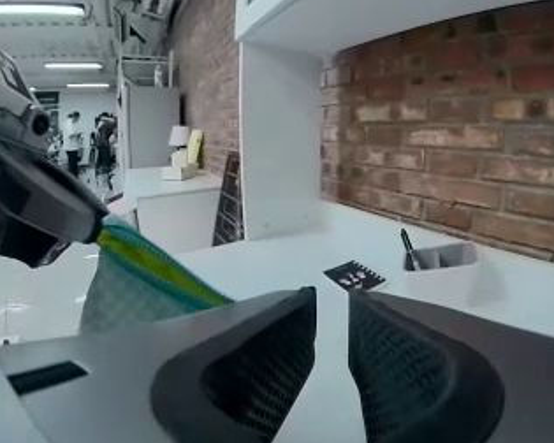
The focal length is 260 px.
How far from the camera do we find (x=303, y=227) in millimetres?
781

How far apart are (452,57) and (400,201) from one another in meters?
0.37

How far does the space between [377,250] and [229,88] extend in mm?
1332

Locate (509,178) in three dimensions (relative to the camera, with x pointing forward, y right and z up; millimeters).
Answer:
(377, 431, 63)

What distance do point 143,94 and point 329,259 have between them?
257.1cm

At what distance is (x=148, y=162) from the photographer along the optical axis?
2.51 m

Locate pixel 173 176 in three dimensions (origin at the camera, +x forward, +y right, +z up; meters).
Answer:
(1.709, -0.676, 0.270)

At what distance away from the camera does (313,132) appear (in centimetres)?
72.2

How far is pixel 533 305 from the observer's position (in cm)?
31.4

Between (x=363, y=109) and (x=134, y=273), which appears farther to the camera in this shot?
(x=363, y=109)

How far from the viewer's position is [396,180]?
2.014 ft

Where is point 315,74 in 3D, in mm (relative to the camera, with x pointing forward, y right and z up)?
(669, 98, 411)

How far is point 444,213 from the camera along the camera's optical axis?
1.706 feet

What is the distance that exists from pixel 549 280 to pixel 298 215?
61.6cm

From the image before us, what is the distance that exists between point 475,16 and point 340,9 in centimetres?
28.6

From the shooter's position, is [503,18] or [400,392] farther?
[503,18]

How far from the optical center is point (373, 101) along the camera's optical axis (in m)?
0.61

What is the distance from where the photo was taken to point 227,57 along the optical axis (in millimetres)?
1437

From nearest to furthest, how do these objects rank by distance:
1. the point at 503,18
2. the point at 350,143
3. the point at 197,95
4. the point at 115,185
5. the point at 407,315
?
1. the point at 407,315
2. the point at 503,18
3. the point at 350,143
4. the point at 197,95
5. the point at 115,185

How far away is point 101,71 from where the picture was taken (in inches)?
147.07

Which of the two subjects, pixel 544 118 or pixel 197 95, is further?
pixel 197 95

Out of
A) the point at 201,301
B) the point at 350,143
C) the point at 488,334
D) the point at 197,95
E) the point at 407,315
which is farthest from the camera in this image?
the point at 197,95

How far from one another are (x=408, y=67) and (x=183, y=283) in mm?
622
